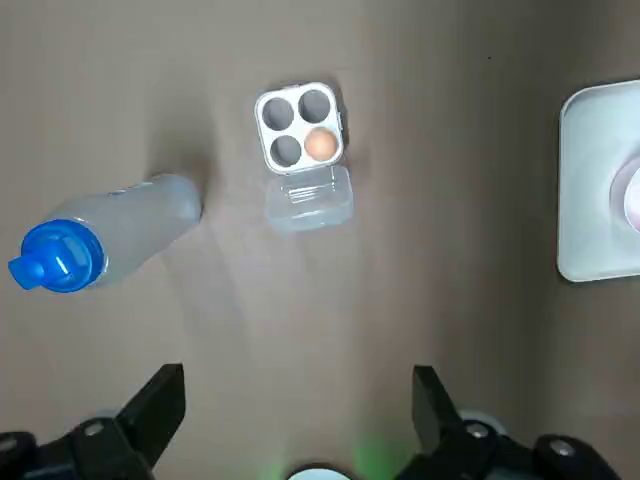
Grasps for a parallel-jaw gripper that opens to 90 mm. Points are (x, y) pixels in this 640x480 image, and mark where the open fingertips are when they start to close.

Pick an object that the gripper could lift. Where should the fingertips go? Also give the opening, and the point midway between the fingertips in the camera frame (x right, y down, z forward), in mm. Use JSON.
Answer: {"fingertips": [[308, 194], [316, 234]], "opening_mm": 48, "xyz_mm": [-11, -36, 447]}

